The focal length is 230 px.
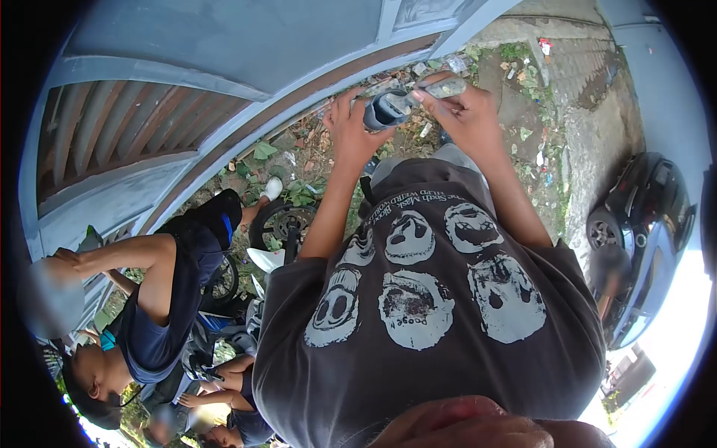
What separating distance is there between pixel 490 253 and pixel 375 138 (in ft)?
0.904

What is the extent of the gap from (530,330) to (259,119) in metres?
1.200

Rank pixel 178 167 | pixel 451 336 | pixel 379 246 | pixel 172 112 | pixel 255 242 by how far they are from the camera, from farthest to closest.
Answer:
pixel 255 242 → pixel 178 167 → pixel 172 112 → pixel 379 246 → pixel 451 336

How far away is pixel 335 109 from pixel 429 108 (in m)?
0.193

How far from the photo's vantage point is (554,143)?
1.364m

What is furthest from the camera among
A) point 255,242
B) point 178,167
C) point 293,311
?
point 255,242

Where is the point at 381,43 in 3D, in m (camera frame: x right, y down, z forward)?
(0.048, -0.658, 0.657)

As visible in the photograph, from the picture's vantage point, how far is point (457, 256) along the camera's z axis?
26.6 centimetres

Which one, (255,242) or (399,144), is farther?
(399,144)

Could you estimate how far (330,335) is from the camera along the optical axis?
0.216m

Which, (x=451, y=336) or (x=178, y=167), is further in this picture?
(x=178, y=167)

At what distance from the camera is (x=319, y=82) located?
889mm

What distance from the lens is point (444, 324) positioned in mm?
204

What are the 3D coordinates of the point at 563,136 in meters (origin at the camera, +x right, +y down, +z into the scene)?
(1.645, -0.719, 1.310)

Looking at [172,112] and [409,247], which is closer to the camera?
[409,247]

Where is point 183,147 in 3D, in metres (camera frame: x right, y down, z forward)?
(-0.730, -0.292, 0.650)

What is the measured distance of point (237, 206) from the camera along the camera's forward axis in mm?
925

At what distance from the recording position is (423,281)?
0.858 feet

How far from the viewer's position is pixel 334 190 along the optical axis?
42.4 cm

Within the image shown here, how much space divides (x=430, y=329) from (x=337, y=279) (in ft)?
0.446

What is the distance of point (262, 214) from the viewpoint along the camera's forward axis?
4.297 feet

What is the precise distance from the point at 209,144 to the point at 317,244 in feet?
2.583

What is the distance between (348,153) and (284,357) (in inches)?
13.16
